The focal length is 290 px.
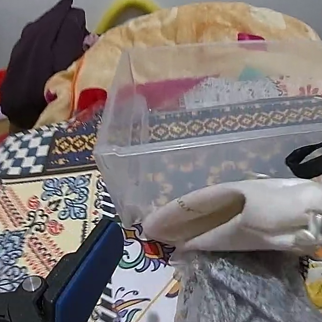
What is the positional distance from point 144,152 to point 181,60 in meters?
0.159

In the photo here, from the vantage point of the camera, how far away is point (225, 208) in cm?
12.4

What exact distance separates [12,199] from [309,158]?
26.1cm

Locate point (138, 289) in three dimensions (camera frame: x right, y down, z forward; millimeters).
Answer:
(-19, 84, 181)

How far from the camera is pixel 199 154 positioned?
6.75 inches

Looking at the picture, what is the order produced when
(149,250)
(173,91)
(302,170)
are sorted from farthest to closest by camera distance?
(173,91)
(149,250)
(302,170)

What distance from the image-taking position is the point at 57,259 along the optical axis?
20.7 cm

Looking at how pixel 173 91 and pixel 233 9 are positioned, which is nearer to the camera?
pixel 173 91

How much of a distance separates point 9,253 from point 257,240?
0.673ft

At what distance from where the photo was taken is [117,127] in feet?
0.671

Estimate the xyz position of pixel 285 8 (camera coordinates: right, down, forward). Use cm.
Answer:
(68.5, -89.7, 141.8)

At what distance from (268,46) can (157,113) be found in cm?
14.2

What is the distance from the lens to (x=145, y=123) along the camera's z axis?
0.980 feet

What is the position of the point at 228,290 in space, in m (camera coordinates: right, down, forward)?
(0.026, 0.056, 0.113)

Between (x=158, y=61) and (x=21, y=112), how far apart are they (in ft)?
2.060

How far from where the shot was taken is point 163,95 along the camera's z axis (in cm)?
31.7

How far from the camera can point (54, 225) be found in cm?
23.1

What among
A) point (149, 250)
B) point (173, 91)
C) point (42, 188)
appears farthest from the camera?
point (173, 91)

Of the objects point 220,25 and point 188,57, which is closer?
point 188,57

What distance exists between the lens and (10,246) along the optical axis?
21.9 centimetres

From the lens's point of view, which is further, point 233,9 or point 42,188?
point 233,9

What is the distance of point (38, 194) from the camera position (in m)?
0.259

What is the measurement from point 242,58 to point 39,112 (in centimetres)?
64.8
